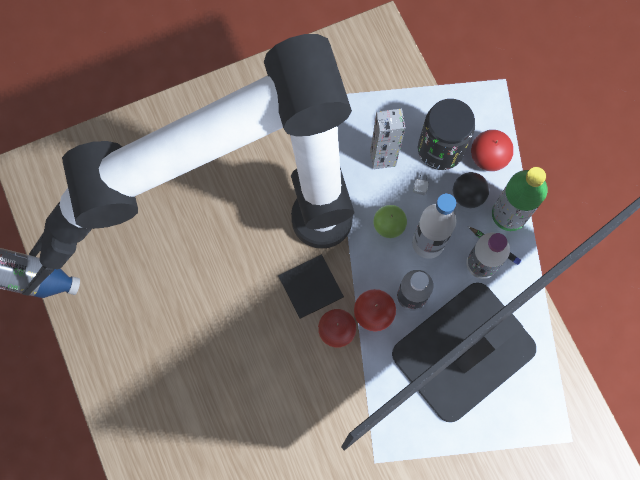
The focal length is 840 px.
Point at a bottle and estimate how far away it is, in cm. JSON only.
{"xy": [435, 227], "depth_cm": 140.2}
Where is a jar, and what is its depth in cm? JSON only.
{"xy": [446, 134], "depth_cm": 147.5}
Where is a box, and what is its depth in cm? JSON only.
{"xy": [387, 138], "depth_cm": 146.4}
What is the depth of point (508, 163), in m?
1.564
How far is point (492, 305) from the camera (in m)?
1.518
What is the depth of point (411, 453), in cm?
145.5
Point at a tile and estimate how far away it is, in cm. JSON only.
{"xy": [310, 286], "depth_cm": 153.3}
